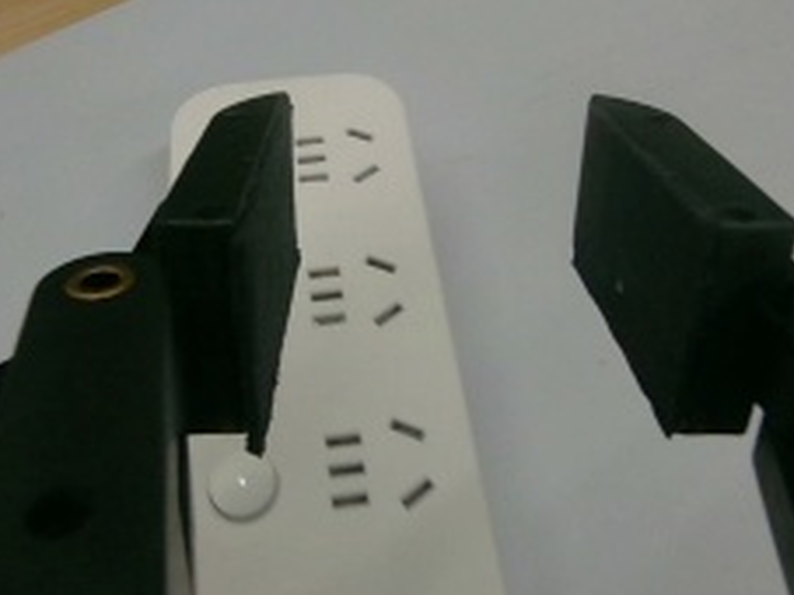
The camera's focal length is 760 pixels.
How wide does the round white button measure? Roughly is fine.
15 mm
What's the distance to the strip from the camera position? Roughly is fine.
183 mm
